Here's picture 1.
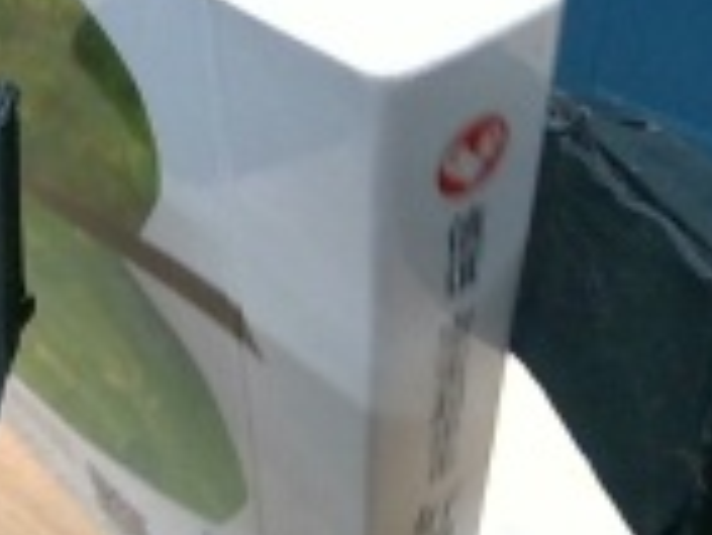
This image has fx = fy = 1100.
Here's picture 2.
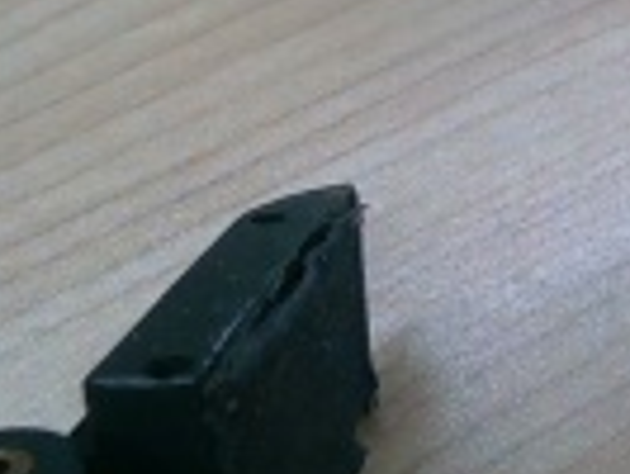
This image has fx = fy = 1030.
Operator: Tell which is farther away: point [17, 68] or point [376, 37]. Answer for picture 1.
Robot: Point [17, 68]
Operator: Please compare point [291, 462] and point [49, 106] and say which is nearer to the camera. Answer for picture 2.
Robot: Point [291, 462]
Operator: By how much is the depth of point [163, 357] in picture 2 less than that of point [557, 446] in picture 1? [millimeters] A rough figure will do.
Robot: 130 millimetres
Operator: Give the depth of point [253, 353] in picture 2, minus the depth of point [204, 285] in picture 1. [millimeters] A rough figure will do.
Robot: -23 millimetres
